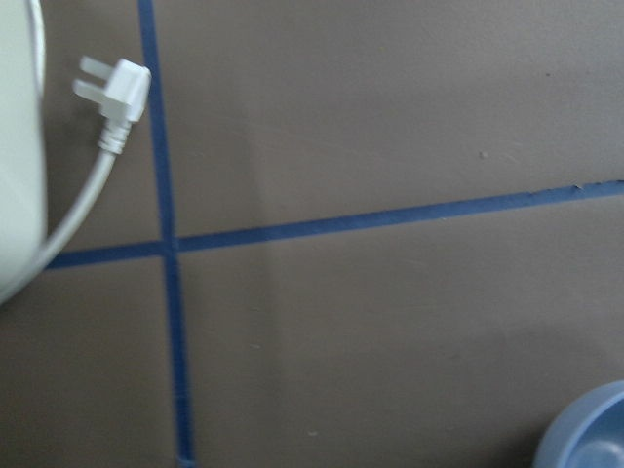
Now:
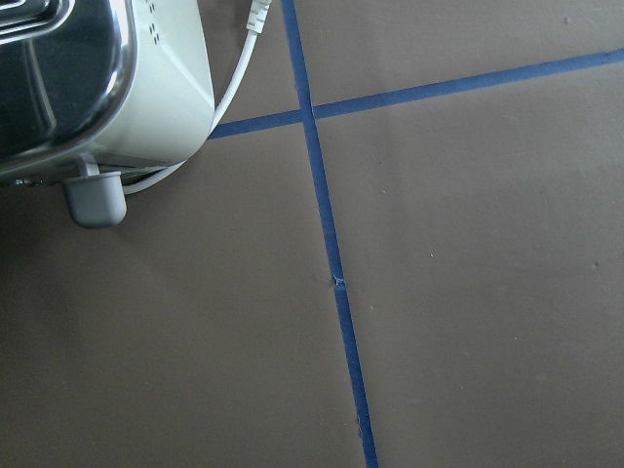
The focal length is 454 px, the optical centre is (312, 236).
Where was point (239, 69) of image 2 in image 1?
[87, 191]
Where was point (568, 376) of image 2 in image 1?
out of view
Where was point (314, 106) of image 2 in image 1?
[178, 238]
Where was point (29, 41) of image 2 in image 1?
out of view
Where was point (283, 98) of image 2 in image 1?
[141, 227]
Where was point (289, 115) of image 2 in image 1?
[146, 247]
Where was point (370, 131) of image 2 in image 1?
[244, 270]
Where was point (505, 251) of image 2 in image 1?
[412, 431]
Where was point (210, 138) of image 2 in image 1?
[47, 270]
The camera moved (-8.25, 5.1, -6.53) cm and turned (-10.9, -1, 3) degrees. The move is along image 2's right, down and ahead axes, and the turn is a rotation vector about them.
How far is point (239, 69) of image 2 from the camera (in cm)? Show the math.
In image 1: (87, 191)
Lens distortion: small
Corrected for the turn = (87, 191) rotated by (10.9, 1, -3) degrees = (85, 114)
Shift in x = 85 - 239 = -154 px
Pixels from centre = 85 - 312 = -227 px
Depth = (focal length · move right - pixels from centre · move ahead) / shift = (454 · (-8.25) - (-227) · (-6.53)) / (-154) = (-3745.5 - 1482.31) / (-154) = -5227.81 / (-154) = 33.9 cm
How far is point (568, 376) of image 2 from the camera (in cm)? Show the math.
In image 1: out of view, so can't triangulate
Estimated depth ≈ 37.5 cm
